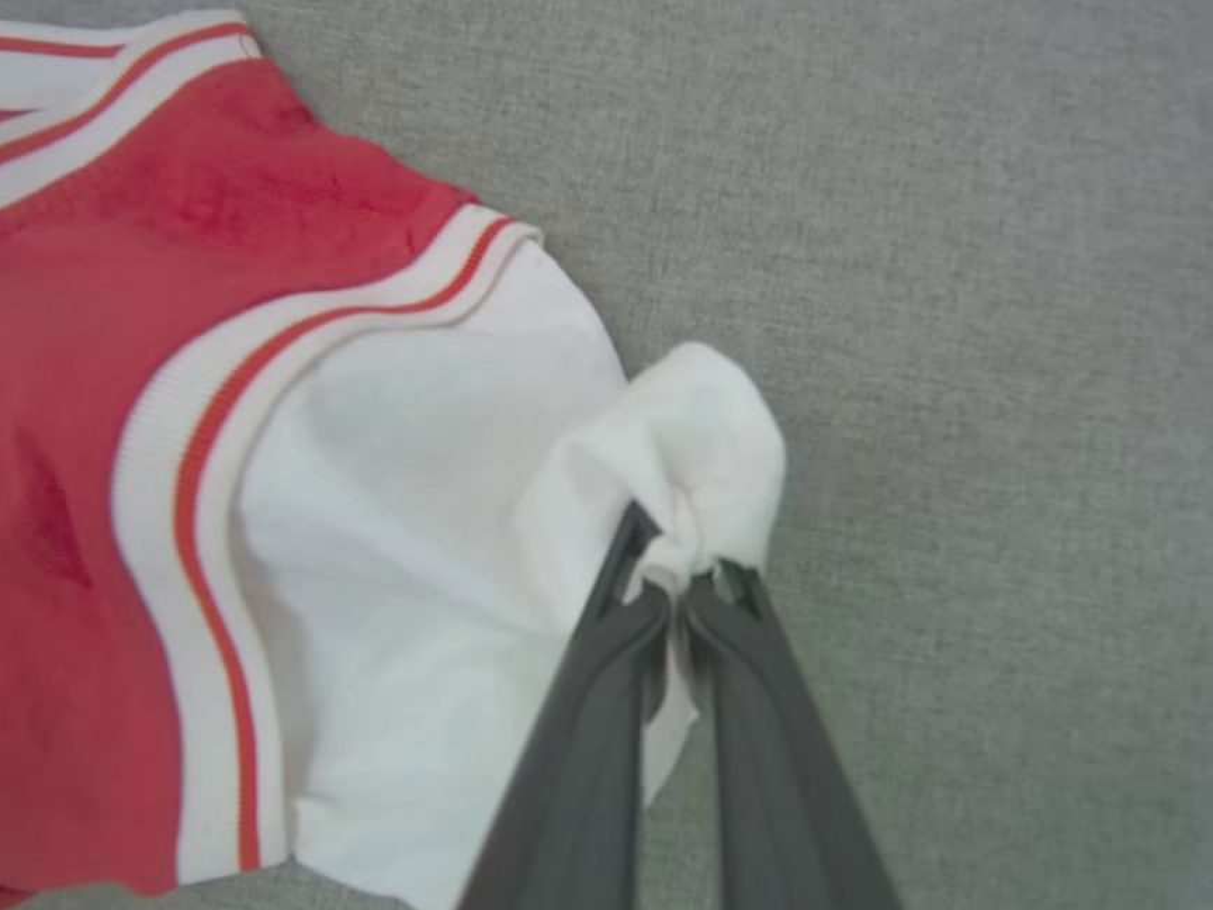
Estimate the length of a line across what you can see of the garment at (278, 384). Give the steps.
Real size ≈ 15.5 cm
Edges: (278, 72), (278, 861)
Size in the image = 861 − 72 = 789 px
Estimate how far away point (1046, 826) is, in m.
0.14
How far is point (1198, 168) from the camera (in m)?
0.15
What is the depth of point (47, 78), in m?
0.14
